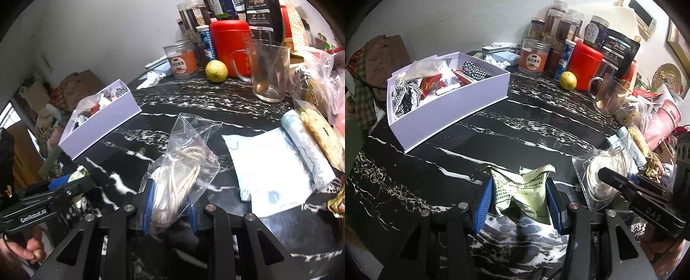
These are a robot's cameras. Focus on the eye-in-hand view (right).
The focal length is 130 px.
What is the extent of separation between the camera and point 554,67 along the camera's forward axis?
1.202ft

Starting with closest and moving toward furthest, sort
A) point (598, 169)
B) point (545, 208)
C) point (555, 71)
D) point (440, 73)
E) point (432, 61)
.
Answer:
point (545, 208) < point (598, 169) < point (432, 61) < point (440, 73) < point (555, 71)

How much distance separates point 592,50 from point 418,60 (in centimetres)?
92.6

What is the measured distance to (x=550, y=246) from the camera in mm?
116

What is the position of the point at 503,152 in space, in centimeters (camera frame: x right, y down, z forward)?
(-1.9, 0.9, 18.4)

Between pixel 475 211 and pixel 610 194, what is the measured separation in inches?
6.27

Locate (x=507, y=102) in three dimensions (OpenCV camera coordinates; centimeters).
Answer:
(-1.9, -8.5, 25.4)

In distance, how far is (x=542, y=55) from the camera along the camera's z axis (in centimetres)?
31.5

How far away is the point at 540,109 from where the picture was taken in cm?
26.0

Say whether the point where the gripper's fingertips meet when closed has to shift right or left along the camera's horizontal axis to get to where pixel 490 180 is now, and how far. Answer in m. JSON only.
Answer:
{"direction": "left", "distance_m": 0.021}

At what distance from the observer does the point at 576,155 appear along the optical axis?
8.00 inches

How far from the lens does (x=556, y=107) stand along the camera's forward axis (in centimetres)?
27.7

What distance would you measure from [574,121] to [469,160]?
217 millimetres

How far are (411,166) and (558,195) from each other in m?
0.185

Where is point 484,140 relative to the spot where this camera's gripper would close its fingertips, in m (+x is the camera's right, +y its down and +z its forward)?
(-0.048, -0.042, 0.058)

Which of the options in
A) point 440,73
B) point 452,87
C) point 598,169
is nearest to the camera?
point 598,169

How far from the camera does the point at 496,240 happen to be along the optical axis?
11.4cm

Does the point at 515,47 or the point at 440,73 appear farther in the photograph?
the point at 515,47

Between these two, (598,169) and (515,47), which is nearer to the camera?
(598,169)

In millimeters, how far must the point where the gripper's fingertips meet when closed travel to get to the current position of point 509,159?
51

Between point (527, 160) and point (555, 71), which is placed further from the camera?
point (555, 71)

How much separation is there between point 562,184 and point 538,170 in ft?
0.260

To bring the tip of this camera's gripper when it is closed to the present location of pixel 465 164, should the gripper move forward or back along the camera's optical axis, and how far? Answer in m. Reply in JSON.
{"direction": "forward", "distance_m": 0.031}

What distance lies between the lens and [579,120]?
0.266 meters

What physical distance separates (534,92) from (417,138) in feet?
0.876

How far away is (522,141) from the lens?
0.200 m

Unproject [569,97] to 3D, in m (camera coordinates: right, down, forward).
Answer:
(0.145, -0.134, 0.326)
